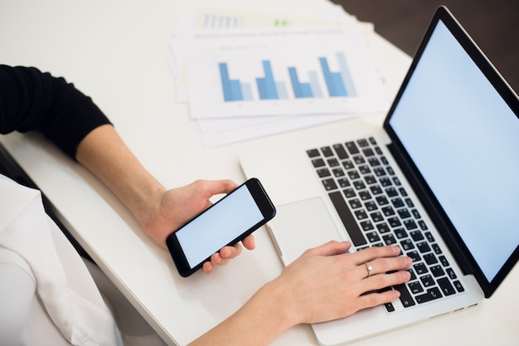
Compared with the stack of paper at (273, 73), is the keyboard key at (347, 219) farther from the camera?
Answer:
No.
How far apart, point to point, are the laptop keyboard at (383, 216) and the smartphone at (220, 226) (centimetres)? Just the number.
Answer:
21.2
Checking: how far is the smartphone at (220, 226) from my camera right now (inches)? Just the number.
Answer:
31.9
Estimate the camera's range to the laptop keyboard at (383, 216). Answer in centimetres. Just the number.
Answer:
86.3
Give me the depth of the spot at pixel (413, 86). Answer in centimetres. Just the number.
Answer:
87.6
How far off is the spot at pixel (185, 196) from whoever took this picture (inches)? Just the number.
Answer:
32.9
